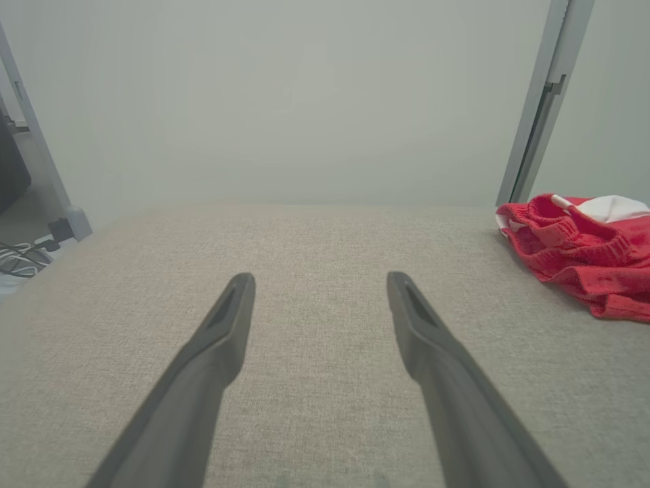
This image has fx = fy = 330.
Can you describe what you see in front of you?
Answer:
My two grey gripper fingers are open over a beige, fabric-like surface with a plain pale wall or panel behind it. A crumpled red and white fabric item lies on the right. Grey metal posts stand towards both sides, and some cables are visible at the far left.
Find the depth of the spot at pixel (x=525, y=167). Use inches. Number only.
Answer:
27.3
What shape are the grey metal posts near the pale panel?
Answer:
They are long, straight and narrow.
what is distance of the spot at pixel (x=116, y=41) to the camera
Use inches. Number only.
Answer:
22.6
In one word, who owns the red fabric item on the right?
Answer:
Unknown
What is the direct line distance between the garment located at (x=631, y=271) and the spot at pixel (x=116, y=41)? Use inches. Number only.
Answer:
30.2
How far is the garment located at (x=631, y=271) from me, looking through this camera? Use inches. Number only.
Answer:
8.9
